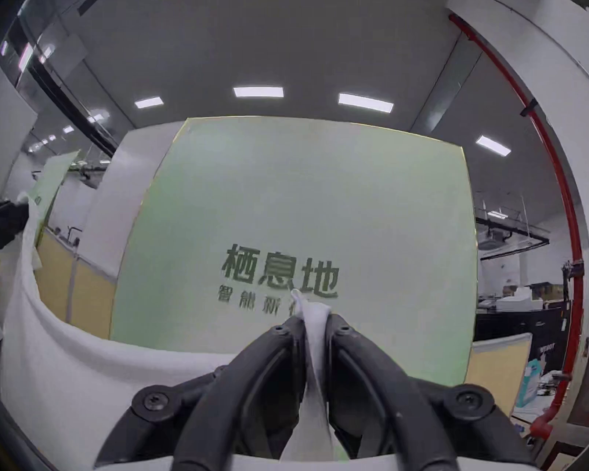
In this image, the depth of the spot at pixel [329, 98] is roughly 365 centimeters.
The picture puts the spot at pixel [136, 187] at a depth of 68 centimeters.
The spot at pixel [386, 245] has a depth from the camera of 51 centimeters.
